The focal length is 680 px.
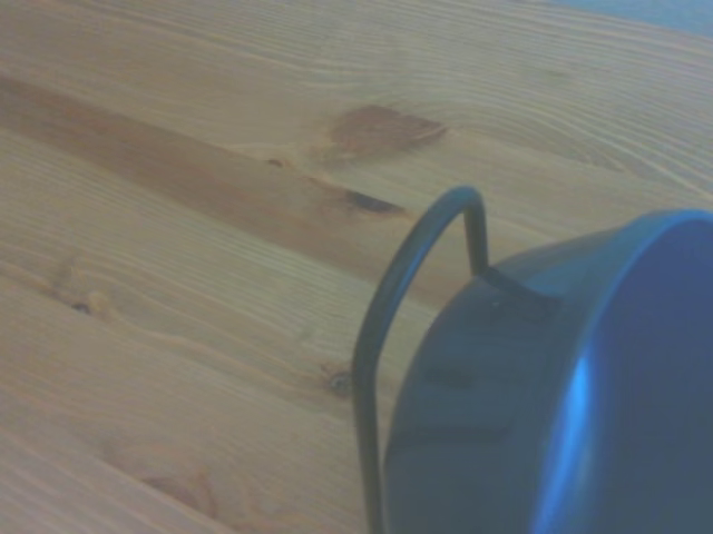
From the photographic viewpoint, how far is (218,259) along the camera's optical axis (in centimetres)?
28.0

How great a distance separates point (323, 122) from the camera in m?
0.31

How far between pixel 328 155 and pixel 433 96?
0.182ft

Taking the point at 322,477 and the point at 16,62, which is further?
the point at 16,62

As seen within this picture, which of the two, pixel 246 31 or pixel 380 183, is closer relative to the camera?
pixel 380 183

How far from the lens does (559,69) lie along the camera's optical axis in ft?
1.00

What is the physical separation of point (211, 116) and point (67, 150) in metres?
0.07

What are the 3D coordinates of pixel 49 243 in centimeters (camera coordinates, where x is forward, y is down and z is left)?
(29.3, -1.2, 12.9)

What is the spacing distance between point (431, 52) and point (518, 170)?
77mm

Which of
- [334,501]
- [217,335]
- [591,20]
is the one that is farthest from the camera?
[591,20]

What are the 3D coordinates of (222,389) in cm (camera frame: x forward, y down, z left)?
(25.2, 4.4, 4.9)

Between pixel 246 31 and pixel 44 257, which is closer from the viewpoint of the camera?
pixel 44 257

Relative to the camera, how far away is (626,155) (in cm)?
28.1

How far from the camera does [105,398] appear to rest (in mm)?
256

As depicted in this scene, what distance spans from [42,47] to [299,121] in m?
0.15

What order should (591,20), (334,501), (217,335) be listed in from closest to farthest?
(334,501) → (217,335) → (591,20)

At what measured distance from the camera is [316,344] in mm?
257

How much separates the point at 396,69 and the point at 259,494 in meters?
0.20

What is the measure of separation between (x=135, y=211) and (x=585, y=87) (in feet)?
0.66

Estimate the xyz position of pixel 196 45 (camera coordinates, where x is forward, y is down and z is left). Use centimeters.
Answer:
(34.0, -11.2, 7.8)

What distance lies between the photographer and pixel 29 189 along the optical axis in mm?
309

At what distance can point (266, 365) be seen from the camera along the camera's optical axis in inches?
10.03

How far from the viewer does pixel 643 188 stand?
0.27 meters
